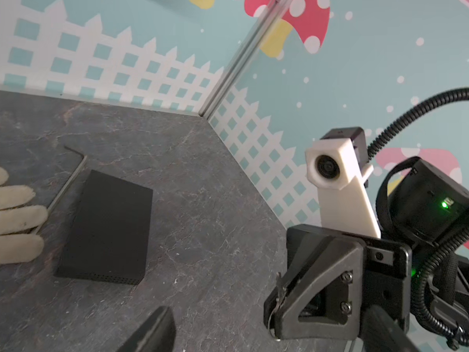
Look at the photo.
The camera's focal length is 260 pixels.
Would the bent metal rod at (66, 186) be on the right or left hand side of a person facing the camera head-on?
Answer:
right
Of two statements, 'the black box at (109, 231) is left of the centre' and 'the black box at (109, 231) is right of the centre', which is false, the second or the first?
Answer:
the second
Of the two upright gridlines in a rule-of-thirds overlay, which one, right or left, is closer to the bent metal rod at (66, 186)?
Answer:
left
